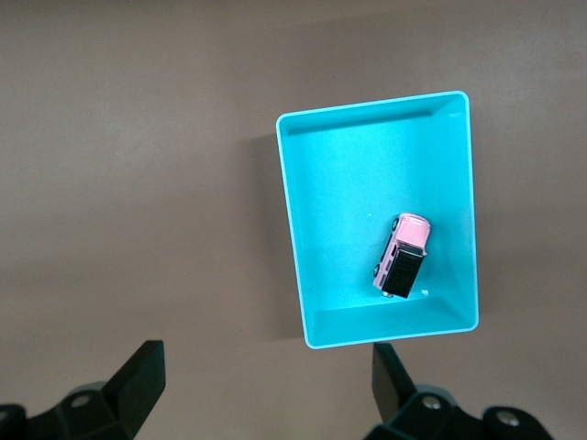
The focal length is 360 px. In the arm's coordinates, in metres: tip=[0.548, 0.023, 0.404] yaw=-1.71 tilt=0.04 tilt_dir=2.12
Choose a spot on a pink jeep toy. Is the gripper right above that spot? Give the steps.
Pink jeep toy: at (396, 270)
Where the gripper would land: (292, 235)
Offset right in the picture ≈ 0.147 m
Offset up in the picture ≈ -0.061 m
Picture right, in the arm's axes = (cos(yaw), sin(yaw)) = (cos(-1.71), sin(-1.71)) = (-0.139, -0.990)
Picture up, in the arm's axes = (-sin(yaw), cos(yaw)) = (0.990, -0.139)
Move = offset right × picture right + offset up × picture up = 0.147 × (-0.139, -0.990) + (-0.061) × (0.990, -0.139) = (-0.081, -0.137) m
Goal = tip + move = (0.548, 0.023) + (-0.081, -0.137) = (0.467, -0.114) m
Distance to move = √((-0.081)² + (-0.137)²) = 0.159 m
Lined up (within 0.02 m)? 0.159 ≥ 0.02, so no
